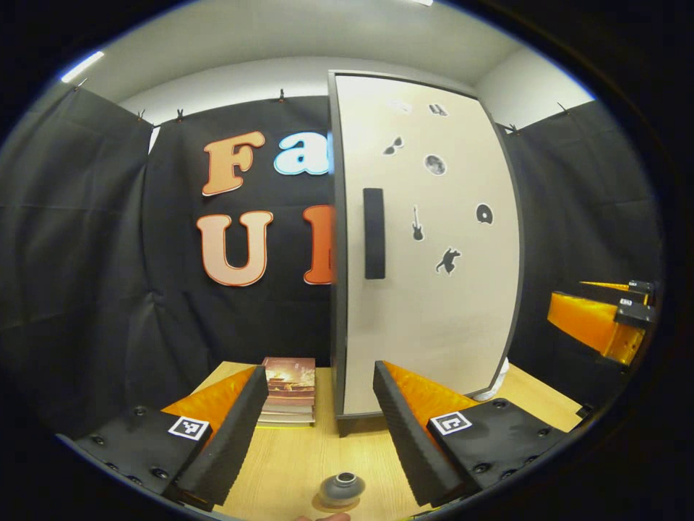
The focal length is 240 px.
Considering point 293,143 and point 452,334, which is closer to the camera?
point 452,334

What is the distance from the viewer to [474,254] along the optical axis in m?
0.365

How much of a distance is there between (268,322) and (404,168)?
0.763 meters

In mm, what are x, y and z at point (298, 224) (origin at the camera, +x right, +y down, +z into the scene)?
(-174, -148, 812)

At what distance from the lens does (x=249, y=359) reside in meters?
0.841

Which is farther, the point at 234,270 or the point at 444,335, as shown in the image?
the point at 234,270

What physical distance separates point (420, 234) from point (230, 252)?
0.715m

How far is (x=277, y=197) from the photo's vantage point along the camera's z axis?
0.813 m

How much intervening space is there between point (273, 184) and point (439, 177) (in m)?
0.662

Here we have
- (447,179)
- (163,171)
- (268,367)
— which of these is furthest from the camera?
(163,171)

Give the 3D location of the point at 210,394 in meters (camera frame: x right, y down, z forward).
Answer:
(-0.069, 0.081, 0.086)

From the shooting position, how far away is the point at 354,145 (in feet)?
1.118

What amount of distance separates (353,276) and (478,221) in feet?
0.824

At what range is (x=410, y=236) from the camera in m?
0.352

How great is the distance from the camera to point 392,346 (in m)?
0.364

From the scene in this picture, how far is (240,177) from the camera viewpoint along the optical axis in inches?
31.43

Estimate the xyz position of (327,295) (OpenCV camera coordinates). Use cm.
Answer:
(-7.1, 14.5, 82.6)

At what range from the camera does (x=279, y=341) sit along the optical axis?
832mm

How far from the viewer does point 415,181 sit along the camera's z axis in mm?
348

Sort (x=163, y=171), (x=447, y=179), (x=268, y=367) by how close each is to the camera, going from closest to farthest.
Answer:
(x=447, y=179) → (x=268, y=367) → (x=163, y=171)

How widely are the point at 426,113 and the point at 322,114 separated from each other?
72.0 centimetres

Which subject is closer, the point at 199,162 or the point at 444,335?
the point at 444,335

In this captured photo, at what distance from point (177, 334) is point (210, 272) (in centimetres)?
38.5
